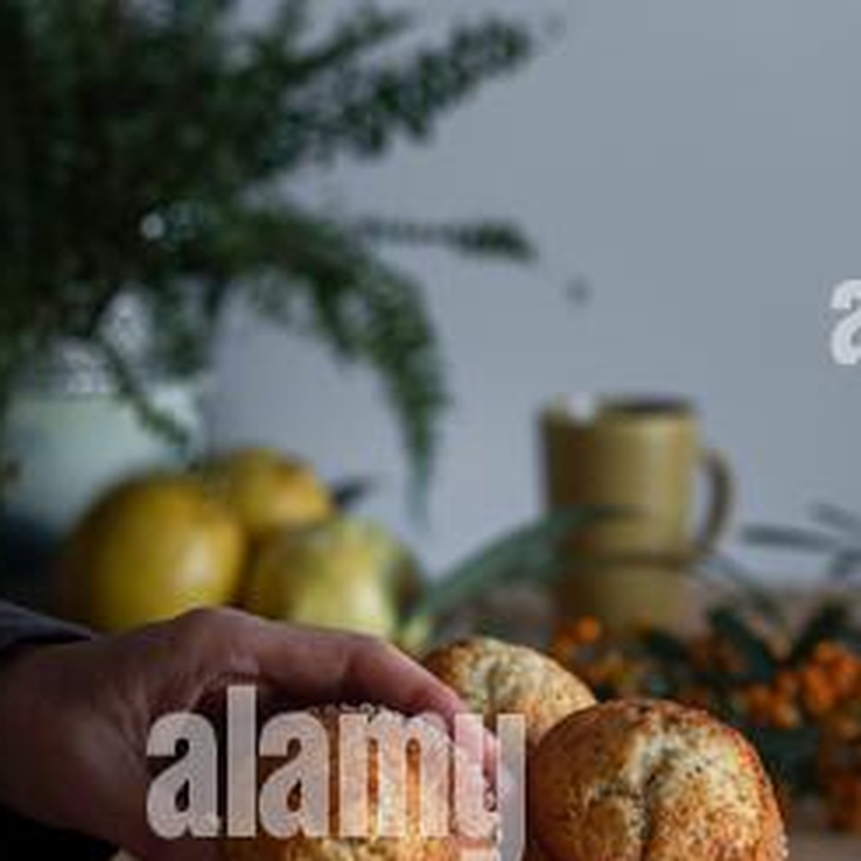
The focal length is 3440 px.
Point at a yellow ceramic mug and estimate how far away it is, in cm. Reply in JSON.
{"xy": [638, 502], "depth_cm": 152.8}
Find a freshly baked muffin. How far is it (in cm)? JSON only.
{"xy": [645, 834], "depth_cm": 87.1}
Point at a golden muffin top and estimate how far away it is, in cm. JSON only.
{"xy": [369, 852], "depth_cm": 85.0}
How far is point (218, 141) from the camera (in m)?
1.43
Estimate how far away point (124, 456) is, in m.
1.47
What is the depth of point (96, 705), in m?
0.91
